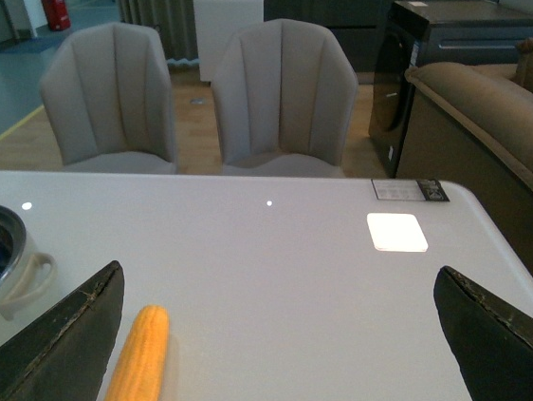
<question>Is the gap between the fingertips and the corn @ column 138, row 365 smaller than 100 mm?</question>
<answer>No.</answer>
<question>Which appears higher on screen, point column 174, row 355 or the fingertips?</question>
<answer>The fingertips.</answer>
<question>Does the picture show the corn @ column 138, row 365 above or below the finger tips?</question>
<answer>Below.</answer>
